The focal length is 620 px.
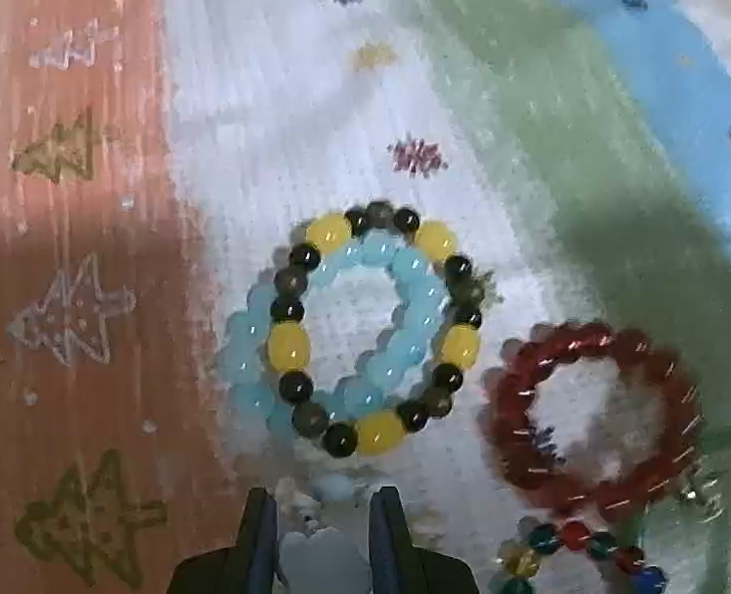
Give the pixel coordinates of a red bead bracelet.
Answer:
(596, 415)

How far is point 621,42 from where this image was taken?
1.016ft

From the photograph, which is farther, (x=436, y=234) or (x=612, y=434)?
(x=436, y=234)

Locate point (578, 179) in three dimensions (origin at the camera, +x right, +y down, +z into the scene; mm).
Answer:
(89, -50, 245)

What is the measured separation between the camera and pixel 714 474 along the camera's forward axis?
18.7cm

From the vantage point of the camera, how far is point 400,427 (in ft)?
0.57

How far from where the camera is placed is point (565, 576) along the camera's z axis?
16.1cm

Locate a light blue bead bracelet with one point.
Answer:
[256,339]

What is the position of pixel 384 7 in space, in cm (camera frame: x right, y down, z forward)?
(1.1, -14.5, 28.4)

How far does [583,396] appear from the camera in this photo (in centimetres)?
19.3

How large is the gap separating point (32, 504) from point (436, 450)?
117mm

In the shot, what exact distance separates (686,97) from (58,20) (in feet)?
1.06

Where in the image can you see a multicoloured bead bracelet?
[588, 559]

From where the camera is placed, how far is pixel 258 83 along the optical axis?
240 millimetres

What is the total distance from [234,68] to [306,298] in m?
0.12

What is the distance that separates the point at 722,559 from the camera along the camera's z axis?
0.562ft

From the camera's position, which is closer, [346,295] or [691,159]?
[346,295]

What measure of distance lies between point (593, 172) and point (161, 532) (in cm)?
21.6

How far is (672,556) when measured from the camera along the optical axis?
0.17m

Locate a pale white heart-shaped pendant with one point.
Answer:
[327,565]

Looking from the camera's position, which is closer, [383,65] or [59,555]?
[59,555]
